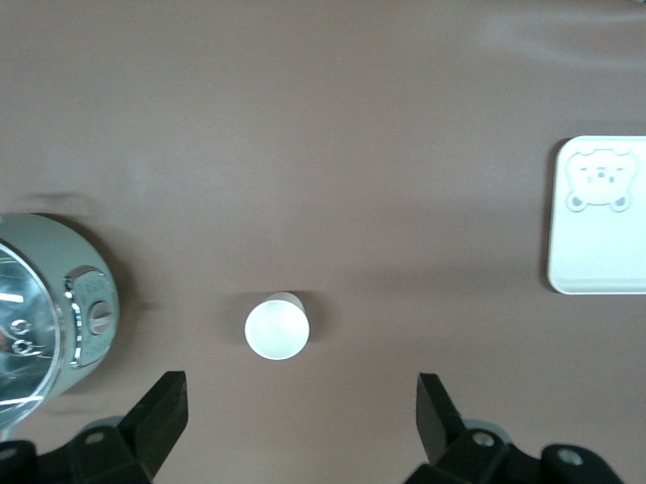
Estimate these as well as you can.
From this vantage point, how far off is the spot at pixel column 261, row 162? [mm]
534
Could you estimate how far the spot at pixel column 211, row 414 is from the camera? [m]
0.578
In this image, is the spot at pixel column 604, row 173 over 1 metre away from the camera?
no
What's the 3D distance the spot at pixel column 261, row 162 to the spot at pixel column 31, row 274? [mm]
295
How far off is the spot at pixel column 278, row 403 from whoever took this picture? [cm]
57.8
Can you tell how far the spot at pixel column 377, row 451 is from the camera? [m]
0.590
